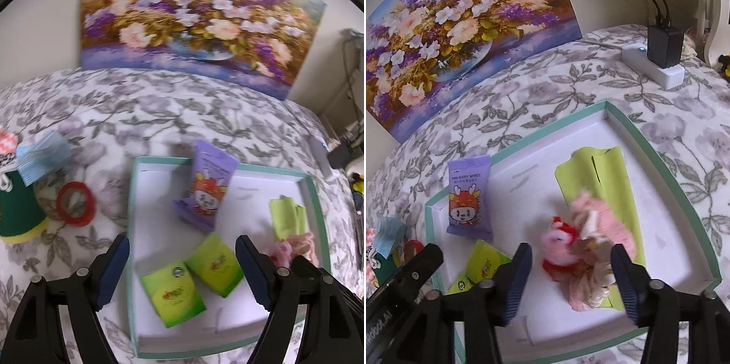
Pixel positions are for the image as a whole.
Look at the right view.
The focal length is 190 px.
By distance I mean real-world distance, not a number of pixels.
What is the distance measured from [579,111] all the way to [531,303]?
0.723 ft

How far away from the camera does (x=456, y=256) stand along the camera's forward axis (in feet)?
0.729

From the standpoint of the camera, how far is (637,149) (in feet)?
0.627

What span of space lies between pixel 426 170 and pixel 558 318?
35.1 centimetres

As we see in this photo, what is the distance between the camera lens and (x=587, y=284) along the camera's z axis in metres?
0.134

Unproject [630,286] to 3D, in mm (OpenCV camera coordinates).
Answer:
(36, 46, 70)

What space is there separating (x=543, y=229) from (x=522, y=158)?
9.8 centimetres

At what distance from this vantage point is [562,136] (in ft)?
0.780

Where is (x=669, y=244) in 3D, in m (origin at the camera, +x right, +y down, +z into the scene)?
(0.115, 0.058, 0.148)

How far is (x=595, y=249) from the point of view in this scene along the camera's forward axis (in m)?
0.126

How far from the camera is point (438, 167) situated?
0.318 m

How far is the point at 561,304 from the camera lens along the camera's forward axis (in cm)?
15.9

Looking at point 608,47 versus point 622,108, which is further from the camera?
point 608,47

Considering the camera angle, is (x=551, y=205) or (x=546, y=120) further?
(x=546, y=120)

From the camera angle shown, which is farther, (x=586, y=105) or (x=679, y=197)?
(x=586, y=105)

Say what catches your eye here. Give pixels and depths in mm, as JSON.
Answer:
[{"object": "plush toy", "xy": [562, 249], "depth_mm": 136}]

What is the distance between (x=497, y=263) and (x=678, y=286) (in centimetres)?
17.8

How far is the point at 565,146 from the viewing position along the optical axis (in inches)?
9.20
